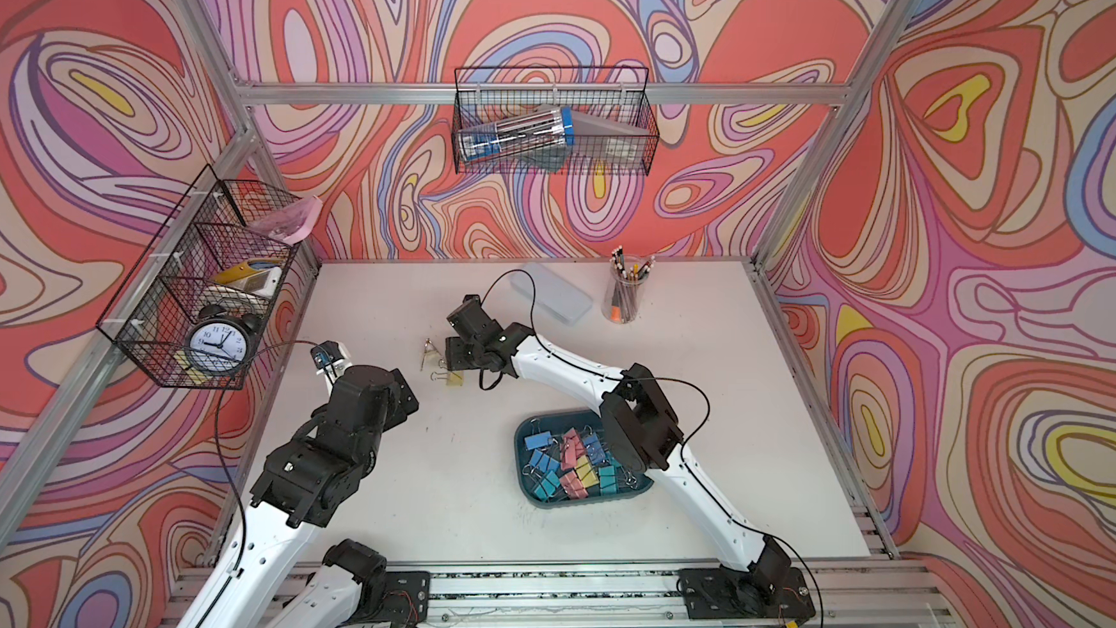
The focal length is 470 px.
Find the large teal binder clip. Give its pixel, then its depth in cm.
(606, 476), 85.7 cm
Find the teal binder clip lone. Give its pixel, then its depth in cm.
(547, 487), 84.1 cm
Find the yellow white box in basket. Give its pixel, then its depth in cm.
(260, 275), 75.9 cm
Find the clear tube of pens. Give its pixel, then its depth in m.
(555, 125), 0.798 m
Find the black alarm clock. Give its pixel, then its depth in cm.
(218, 343), 68.7 cm
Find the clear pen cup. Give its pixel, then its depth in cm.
(624, 285), 101.5 cm
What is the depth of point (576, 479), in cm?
85.7
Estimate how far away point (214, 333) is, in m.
0.687
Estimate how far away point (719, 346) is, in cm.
105.3
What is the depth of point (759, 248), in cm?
124.1
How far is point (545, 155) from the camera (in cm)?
82.4
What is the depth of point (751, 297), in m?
1.165
